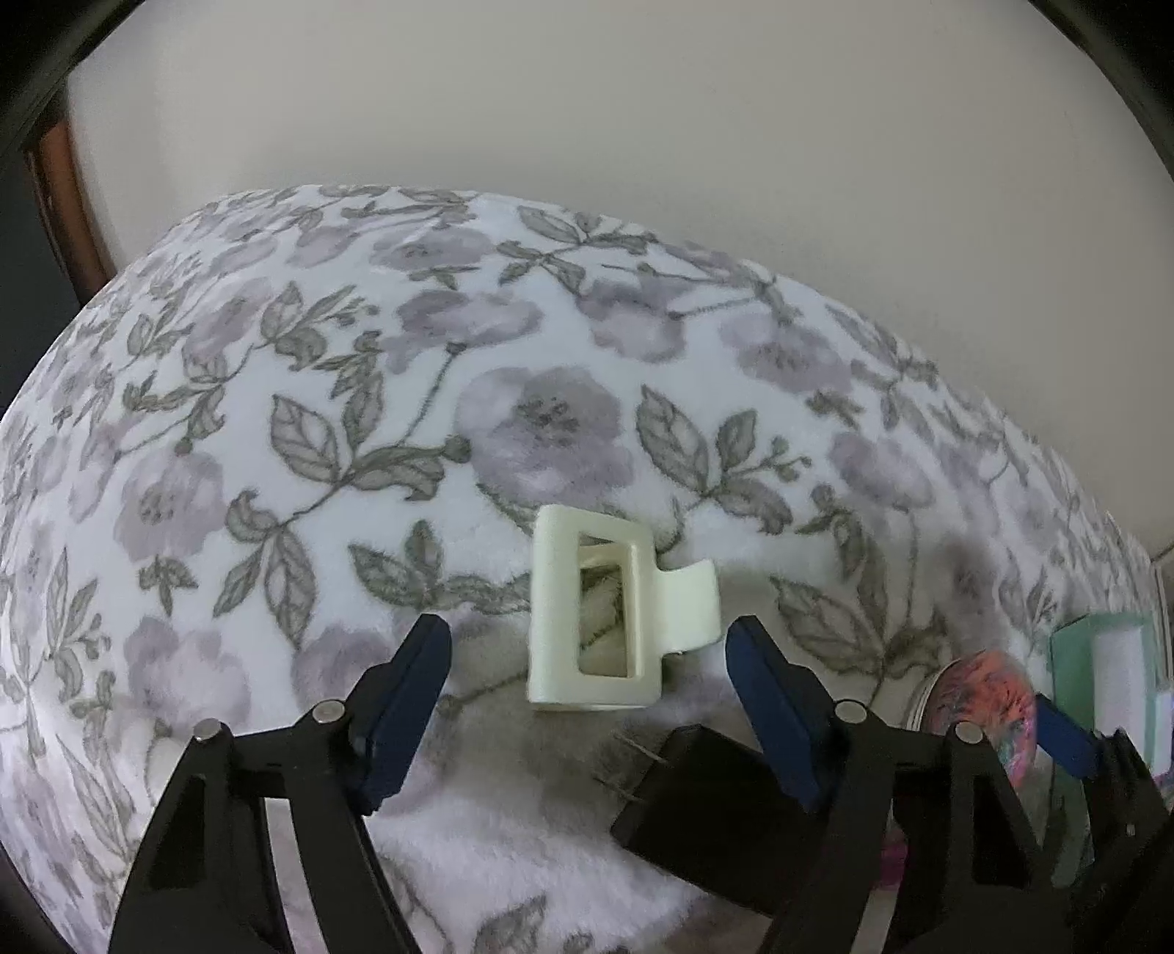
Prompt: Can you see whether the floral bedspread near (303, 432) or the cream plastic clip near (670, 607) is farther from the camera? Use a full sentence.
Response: Between the cream plastic clip near (670, 607) and the floral bedspread near (303, 432), the one that lies farther from the camera is the floral bedspread.

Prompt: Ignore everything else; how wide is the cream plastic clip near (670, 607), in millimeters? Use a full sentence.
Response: The physical width of the cream plastic clip near (670, 607) comes out to 47mm.

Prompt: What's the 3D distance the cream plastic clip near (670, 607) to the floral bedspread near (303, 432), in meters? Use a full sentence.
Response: The actual distance between the cream plastic clip near (670, 607) and the floral bedspread near (303, 432) is close to 0.150m.

